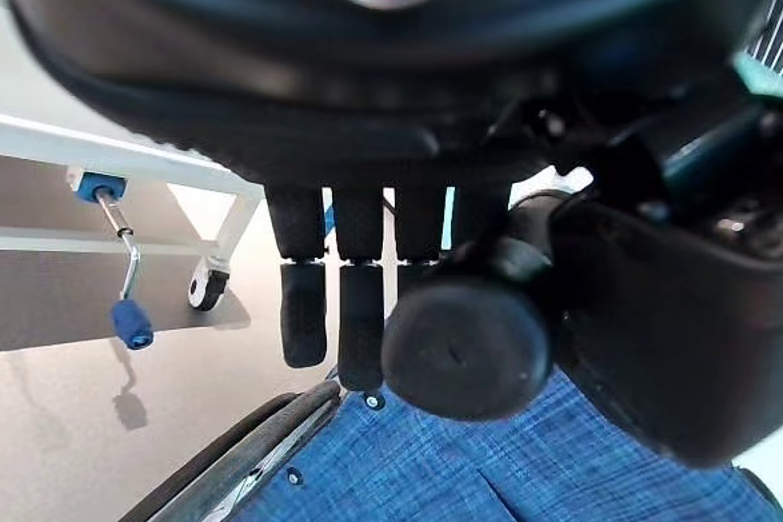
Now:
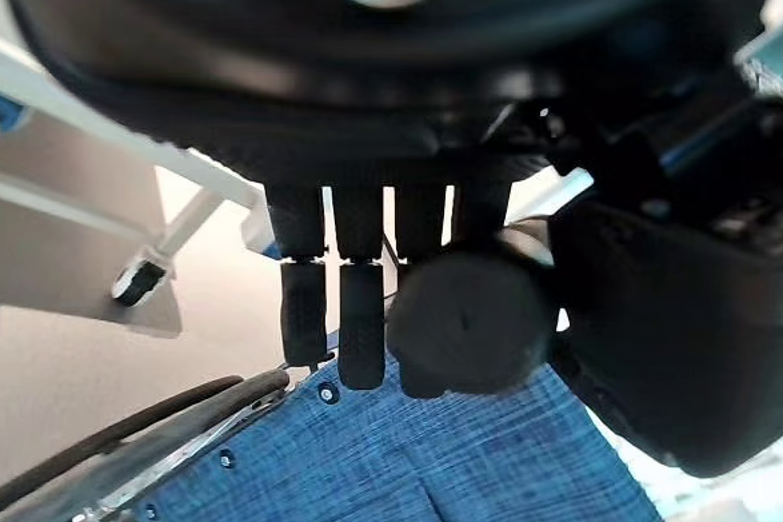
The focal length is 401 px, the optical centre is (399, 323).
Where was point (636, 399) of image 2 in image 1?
on the gripper
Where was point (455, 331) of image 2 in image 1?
moved
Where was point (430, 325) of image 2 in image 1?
moved
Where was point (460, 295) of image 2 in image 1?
moved
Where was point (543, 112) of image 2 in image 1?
on the gripper
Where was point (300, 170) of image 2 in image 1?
on the gripper
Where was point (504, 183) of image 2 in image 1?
on the gripper
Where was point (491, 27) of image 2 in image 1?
on the gripper
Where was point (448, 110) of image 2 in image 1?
on the gripper
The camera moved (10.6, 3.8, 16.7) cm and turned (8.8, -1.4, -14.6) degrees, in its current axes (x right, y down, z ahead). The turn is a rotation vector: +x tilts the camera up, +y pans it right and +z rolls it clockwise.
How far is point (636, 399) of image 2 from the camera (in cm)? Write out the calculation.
In image 1: it moves with the camera, so can't triangulate
Depth by eye: about 6.5 cm
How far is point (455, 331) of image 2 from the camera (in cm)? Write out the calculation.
In image 1: it moved, so can't triangulate
Depth by eye: about 7.8 cm
